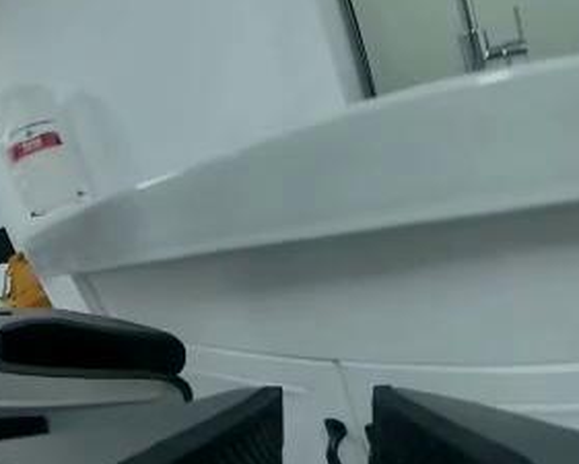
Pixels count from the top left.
Please report the distance between the lens and point (289, 69).
A: 62.3 centimeters
B: 38.5 centimeters
C: 23.8 centimeters
A
How far off is point (530, 29) from point (31, 157)?
A: 147.7 centimeters
B: 210.7 centimeters
A
What is the direct line distance between point (376, 13) and point (260, 48)?
A: 27.6 centimeters
B: 43.9 centimeters
A
the camera and point (530, 29) more than 100 centimeters apart?
A: Yes
B: No
B
Please report the distance between the lens and point (31, 157).
A: 137.2 centimeters
B: 92.6 centimeters
B
Straight-line distance, point (114, 23) to point (289, 69)?
A: 31.5 centimeters
B: 66.9 centimeters
B
What is the depth value of point (376, 13)?
A: 30.6 centimeters
B: 7.6 centimeters
C: 61.3 centimeters
D: 15.3 centimeters
C
